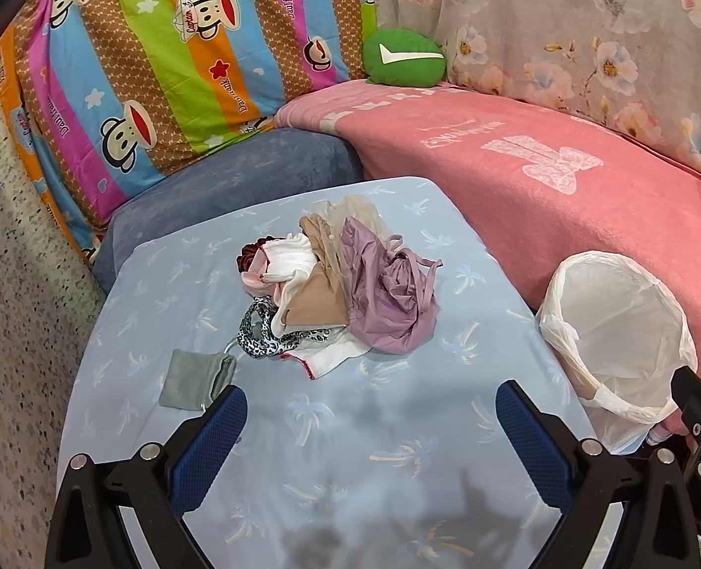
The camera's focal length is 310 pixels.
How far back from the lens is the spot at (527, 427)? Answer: about 7.5 cm
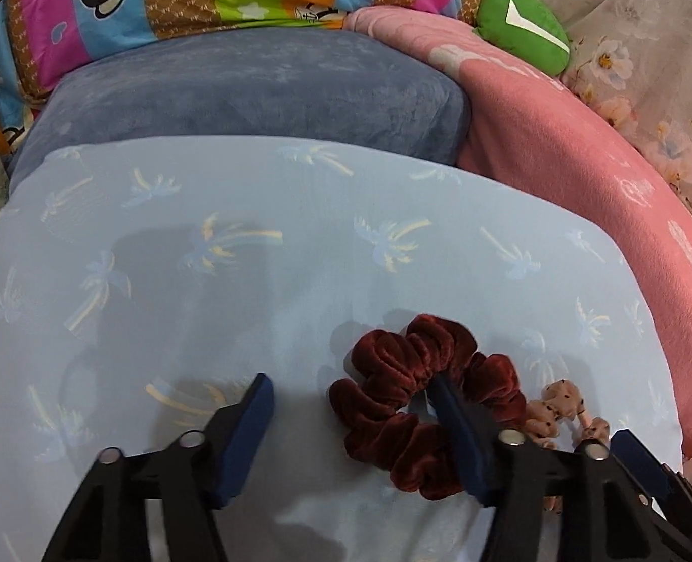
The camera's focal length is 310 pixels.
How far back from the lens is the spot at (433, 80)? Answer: about 42.4 cm
